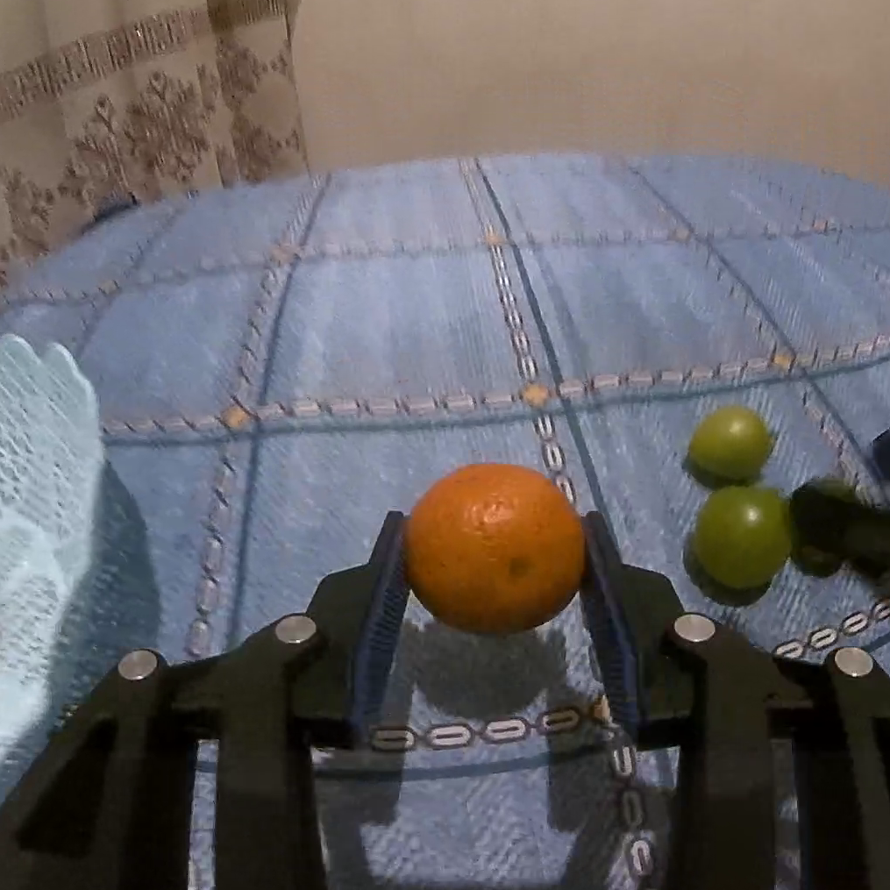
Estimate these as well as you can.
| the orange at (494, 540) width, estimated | 4 centimeters |
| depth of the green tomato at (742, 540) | 15 centimeters |
